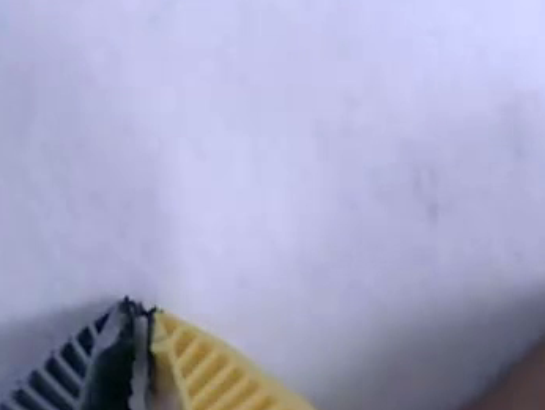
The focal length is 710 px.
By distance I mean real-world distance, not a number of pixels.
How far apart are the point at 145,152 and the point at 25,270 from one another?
0.108 ft

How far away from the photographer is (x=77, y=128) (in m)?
0.133

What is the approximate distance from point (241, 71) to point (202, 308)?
1.88 inches

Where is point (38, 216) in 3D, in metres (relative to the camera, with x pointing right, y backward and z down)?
(-0.045, -0.133, 0.002)

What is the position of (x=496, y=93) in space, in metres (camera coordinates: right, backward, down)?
(0.045, -0.153, -0.023)

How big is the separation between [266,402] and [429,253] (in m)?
0.062

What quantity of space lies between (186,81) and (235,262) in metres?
0.037

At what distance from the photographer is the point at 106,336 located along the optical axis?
11.6 centimetres

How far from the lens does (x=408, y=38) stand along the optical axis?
147mm

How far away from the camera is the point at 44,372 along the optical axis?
0.103 meters

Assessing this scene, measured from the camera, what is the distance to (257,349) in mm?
147

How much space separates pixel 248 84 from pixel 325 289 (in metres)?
0.045

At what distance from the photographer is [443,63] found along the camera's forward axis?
149mm

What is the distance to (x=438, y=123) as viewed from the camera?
0.494 ft

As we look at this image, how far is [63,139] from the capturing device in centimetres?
13.3

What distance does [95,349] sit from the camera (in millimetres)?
111

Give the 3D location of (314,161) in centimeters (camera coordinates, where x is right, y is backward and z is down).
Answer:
(0.8, -14.5, -0.9)

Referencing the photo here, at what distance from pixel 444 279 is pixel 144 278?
0.208 ft
